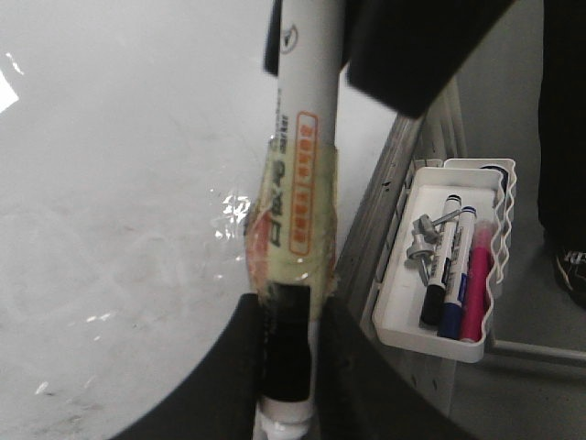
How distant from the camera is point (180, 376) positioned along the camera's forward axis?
0.573 feet

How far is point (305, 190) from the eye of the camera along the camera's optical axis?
0.107 m

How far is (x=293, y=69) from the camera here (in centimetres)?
10.6

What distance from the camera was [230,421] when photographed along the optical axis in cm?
6.4

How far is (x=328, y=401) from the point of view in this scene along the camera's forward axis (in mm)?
90

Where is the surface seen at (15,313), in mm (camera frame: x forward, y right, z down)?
(158, -97, 39)

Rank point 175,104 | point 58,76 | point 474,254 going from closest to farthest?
point 58,76
point 175,104
point 474,254

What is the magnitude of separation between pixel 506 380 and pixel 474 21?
1.135 meters

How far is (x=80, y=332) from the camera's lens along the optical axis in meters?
0.165

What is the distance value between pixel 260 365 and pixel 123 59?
7.49 inches

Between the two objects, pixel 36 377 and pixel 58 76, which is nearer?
pixel 36 377

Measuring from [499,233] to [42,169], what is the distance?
0.377 m

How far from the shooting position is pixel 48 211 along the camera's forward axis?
17.9cm

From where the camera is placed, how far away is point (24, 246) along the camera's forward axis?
0.169 m

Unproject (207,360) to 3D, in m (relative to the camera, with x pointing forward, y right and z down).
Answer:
(0.082, -0.016, 0.029)

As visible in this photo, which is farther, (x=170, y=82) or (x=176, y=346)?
(x=170, y=82)

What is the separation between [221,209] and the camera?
21.7 centimetres

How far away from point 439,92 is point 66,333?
148mm

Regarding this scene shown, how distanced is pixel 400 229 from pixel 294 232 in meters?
0.374

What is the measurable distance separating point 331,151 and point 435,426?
6.4 cm

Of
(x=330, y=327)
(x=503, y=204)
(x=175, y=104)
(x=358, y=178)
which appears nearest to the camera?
(x=330, y=327)

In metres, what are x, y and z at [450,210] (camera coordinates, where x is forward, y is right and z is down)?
(0.463, 0.160, 0.009)

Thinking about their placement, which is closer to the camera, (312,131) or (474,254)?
(312,131)
